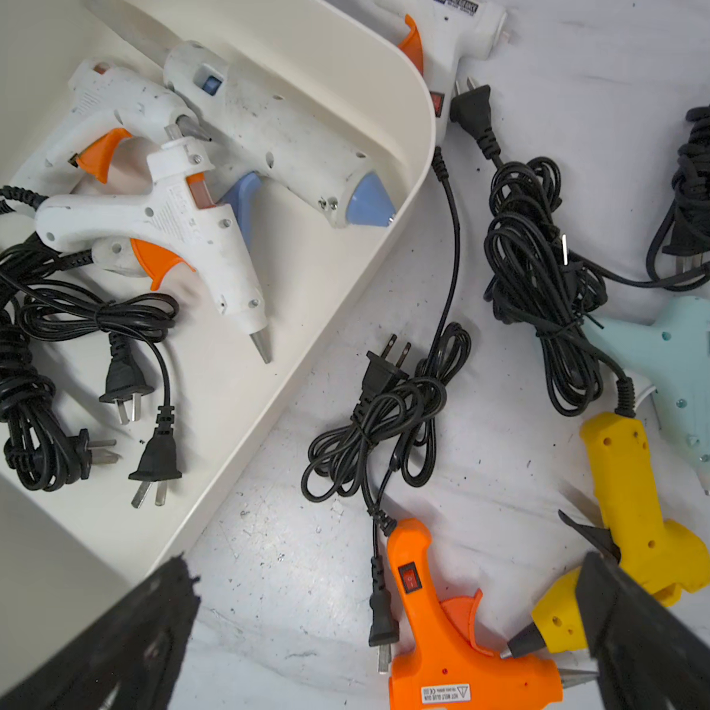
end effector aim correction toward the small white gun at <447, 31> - 35 millimeters right / 151 millimeters up
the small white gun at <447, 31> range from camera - 271 millimeters
